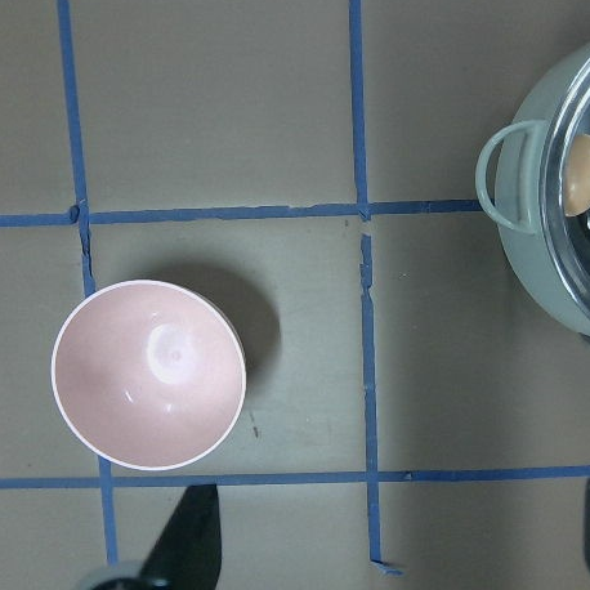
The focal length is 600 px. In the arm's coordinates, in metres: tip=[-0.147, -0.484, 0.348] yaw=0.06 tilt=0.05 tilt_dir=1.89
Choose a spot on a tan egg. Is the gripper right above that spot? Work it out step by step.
Tan egg: at (586, 165)
Going straight down, the gripper lands at: (374, 321)
Offset right in the image ≈ 0.152 m
Offset up in the image ≈ 0.118 m
Image right, in the arm's axes = (cos(yaw), sin(yaw)) = (cos(0.06), sin(0.06)) = (0.998, 0.060)
Image up, in the arm's axes = (-sin(yaw), cos(yaw)) = (-0.060, 0.998)
Move = offset right * image right + offset up * image up = 0.152 * (0.998, 0.060) + 0.118 * (-0.060, 0.998) = (0.145, 0.127) m
Target = tip + move = (-0.147, -0.484) + (0.145, 0.127) = (-0.002, -0.357) m
Length of the move = sqrt(0.145^2 + 0.127^2) = 0.193 m
Lined up (within 0.02 m)? 0.193 >= 0.02, so no
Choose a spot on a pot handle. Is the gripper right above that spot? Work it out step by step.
Pot handle: at (535, 126)
Going straight down, the gripper lands at: (374, 321)
Offset right in the image ≈ 0.102 m
Offset up in the image ≈ 0.138 m
Image right, in the arm's axes = (cos(yaw), sin(yaw)) = (cos(0.06), sin(0.06)) = (0.998, 0.060)
Image up, in the arm's axes = (-sin(yaw), cos(yaw)) = (-0.060, 0.998)
Move = offset right * image right + offset up * image up = 0.102 * (0.998, 0.060) + 0.138 * (-0.060, 0.998) = (0.094, 0.144) m
Target = tip + move = (-0.147, -0.484) + (0.094, 0.144) = (-0.053, -0.340) m
Length of the move = sqrt(0.094^2 + 0.144^2) = 0.172 m
Lined up (within 0.02 m)? 0.172 >= 0.02, so no
